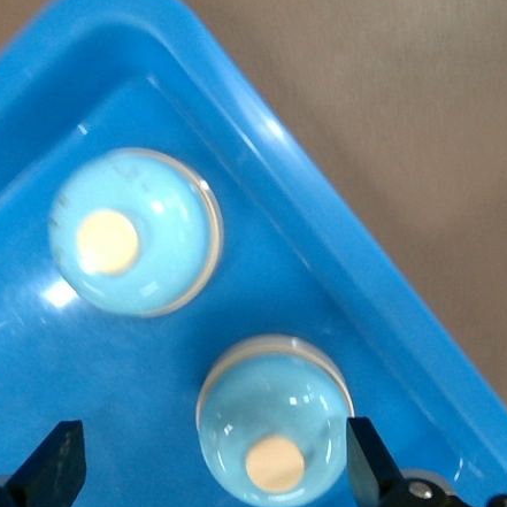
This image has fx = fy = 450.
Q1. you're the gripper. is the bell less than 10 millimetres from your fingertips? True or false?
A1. False

